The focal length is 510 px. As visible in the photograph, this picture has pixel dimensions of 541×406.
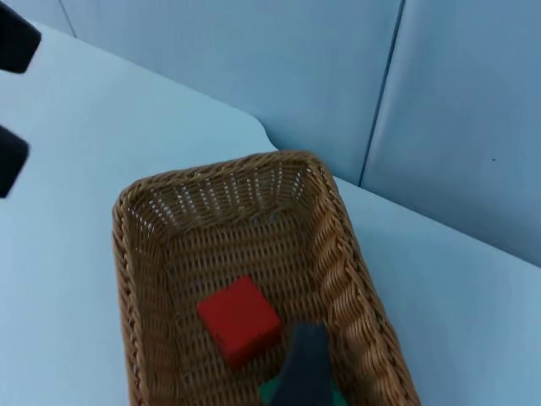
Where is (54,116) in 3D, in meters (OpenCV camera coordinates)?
(-0.242, -0.115, 0.586)

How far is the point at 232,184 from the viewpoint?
1.551 ft

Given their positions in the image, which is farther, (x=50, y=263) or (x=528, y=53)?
(x=50, y=263)

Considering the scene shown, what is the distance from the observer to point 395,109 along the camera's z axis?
457 mm

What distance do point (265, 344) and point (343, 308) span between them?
0.072 meters

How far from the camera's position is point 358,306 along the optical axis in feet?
1.333

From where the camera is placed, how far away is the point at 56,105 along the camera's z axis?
594mm

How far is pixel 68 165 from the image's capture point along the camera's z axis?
55.1 centimetres

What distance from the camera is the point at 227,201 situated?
19.07 inches

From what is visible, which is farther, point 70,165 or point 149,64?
point 149,64

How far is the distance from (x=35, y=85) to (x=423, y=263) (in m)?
0.479

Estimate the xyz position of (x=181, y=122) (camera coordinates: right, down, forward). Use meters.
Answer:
(-0.099, -0.107, 0.577)

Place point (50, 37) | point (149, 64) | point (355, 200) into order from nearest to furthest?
point (355, 200) → point (149, 64) → point (50, 37)

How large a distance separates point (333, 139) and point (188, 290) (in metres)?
0.215

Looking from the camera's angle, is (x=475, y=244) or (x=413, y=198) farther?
(x=413, y=198)

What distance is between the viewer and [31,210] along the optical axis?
0.524 metres

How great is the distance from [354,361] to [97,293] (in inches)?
9.40

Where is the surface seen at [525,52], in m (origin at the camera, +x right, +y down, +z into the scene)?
(0.173, -0.112, 0.352)

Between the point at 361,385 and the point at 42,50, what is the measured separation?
0.540 meters

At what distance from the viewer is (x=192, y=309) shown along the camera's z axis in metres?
0.453

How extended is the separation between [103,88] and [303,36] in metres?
0.273

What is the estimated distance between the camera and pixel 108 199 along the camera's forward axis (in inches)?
20.82

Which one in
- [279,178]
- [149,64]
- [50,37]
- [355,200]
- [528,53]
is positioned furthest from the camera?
[50,37]
